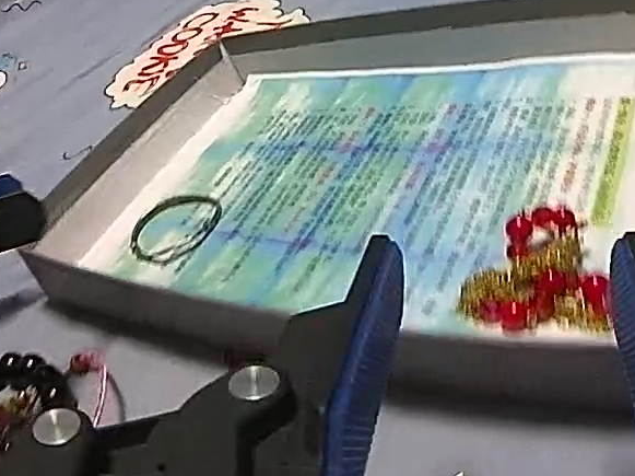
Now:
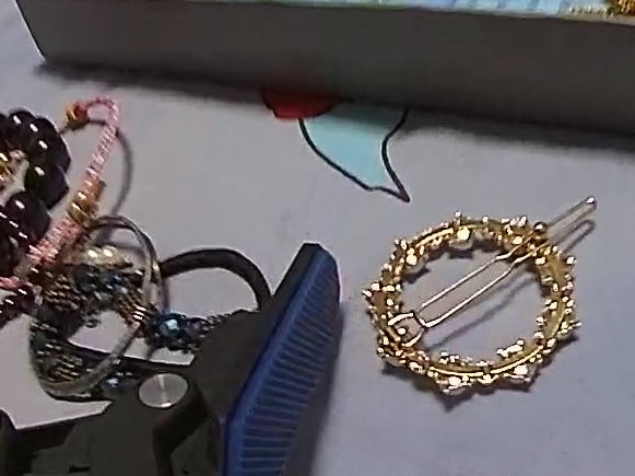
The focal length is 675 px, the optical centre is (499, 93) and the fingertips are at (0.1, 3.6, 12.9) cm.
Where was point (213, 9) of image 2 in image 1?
[173, 298]
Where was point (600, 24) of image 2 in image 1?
[469, 342]
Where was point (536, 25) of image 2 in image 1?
[421, 340]
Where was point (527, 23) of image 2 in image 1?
[414, 339]
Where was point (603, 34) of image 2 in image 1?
[474, 347]
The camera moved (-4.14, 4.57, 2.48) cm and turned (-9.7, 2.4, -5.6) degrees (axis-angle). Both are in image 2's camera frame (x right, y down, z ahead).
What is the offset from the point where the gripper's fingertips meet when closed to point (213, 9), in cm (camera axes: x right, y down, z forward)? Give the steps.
In image 1: (173, 298)
Lens distortion: too large to triangulate
Depth by eye: about 17.3 cm
Right of the camera: about -7.9 cm
Down from the camera: about -2.3 cm
From the fingertips = (right, down, depth) - fingertips = (-7.9, -2.3, 17.3) - (0.1, 3.6, 12.9) = (-8.0, -5.9, 4.4) cm
Between the fingers? no
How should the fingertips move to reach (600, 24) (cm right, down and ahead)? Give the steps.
In image 1: (469, 342)
Lens distortion: small
With the camera's turn undone = (469, 342) rotated by (9.7, -2.4, 5.6) degrees = (425, 214)
Parallax in y = 214 - 24 = 190 px
Pixels from centre = 214 - 93 = 121 px
Depth = (focal length * move down - pixels from centre * move ahead) / parallax = (675 * 4.57 - 121 * 2.48) / 190 = (3084.75 - 300.08) / 190 = 2784.67 / 190 = 14.7 cm
Right of the camera = (x - centre x) * depth / focal length = (600 - 499) * 14.7 / 675 = 2.2 cm
Down from the camera = (y - centre y) * depth / focal length = (24 - 93) * 14.7 / 675 = -1.5 cm
From the fingertips = (right, down, depth) - fingertips = (2.2, -1.5, 14.7) - (0.1, 3.6, 12.9) = (2.1, -5.1, 1.8) cm
Between the fingers? no
